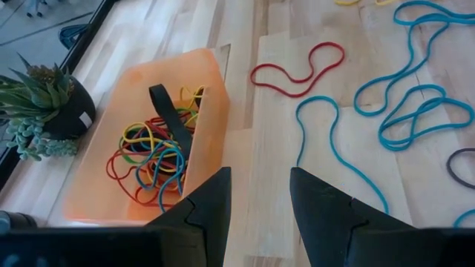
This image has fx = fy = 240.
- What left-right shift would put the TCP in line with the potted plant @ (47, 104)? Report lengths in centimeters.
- left by 25.5 cm
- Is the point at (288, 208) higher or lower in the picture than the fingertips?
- lower
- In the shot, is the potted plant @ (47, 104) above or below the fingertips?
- above
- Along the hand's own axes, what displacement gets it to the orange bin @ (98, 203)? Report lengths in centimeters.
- left by 15.9 cm, then down by 9.7 cm, then forward by 11.4 cm
